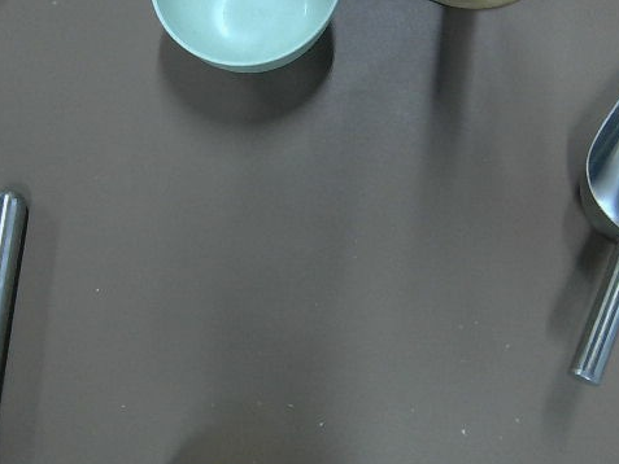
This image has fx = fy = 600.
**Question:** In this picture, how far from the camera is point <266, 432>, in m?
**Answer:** approx. 0.422 m

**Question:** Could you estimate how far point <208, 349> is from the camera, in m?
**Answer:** approx. 0.432 m

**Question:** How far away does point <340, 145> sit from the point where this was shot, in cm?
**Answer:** approx. 44.7 cm

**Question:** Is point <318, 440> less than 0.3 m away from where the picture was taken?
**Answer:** nope

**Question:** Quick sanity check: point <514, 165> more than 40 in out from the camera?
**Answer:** nope

